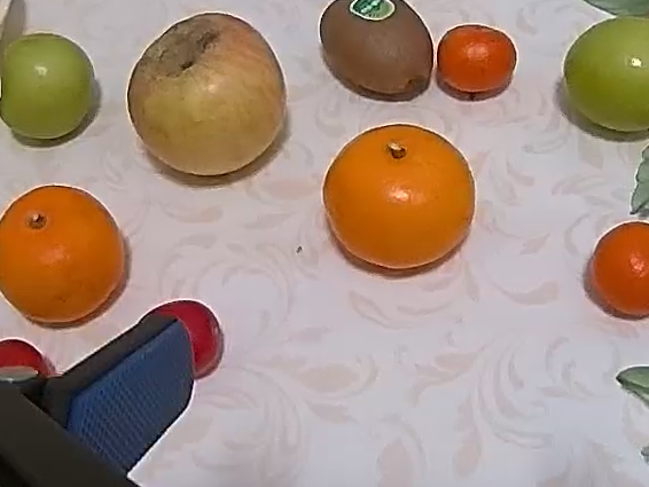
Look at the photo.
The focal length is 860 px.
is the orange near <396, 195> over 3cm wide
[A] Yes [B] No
[A] Yes
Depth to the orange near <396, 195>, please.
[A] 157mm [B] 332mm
[B] 332mm
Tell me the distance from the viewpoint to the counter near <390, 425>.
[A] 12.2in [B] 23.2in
[A] 12.2in
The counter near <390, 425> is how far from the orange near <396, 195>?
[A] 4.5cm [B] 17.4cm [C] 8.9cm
[C] 8.9cm
